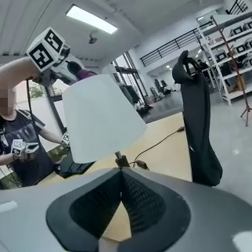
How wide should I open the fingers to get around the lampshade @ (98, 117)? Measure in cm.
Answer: 15.3
